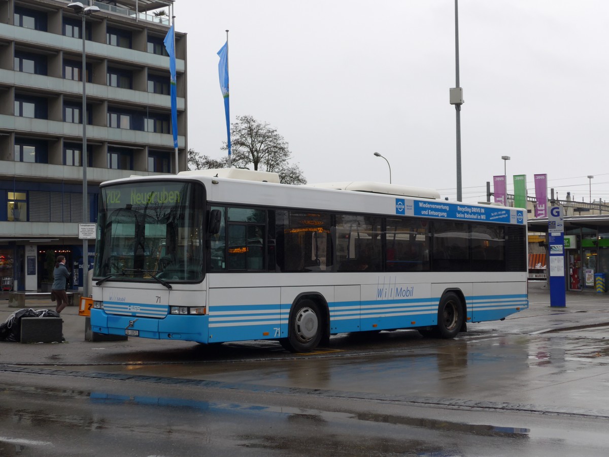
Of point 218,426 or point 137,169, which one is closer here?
point 218,426

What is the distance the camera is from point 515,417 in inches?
333

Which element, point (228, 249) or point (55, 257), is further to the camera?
point (55, 257)

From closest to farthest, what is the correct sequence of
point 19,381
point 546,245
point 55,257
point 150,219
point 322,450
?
point 322,450 → point 19,381 → point 150,219 → point 546,245 → point 55,257

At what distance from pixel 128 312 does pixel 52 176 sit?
43527 millimetres

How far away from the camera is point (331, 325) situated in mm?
15109

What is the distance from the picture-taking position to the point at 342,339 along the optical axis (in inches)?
706

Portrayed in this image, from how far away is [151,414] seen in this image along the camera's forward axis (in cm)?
838

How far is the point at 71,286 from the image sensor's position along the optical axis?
55688 mm

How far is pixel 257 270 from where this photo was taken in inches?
539

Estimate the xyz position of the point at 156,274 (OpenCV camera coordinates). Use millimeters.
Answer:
(-2397, 753, 13008)

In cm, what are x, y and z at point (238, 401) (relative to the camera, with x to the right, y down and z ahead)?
(-77, 201, 932)

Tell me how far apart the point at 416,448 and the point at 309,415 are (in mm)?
1848

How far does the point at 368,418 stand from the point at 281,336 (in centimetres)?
590

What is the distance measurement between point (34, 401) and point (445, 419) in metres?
4.61

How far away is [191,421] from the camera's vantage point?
26.1ft

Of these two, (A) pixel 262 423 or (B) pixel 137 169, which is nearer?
(A) pixel 262 423

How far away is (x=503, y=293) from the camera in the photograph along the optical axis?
19344mm

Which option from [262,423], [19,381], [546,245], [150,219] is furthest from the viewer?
[546,245]

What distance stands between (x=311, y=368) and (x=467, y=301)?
6925 mm

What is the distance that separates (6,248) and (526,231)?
137 ft

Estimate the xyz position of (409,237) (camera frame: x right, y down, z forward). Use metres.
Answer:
(2.21, 0.20, 16.92)

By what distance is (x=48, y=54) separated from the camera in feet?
181
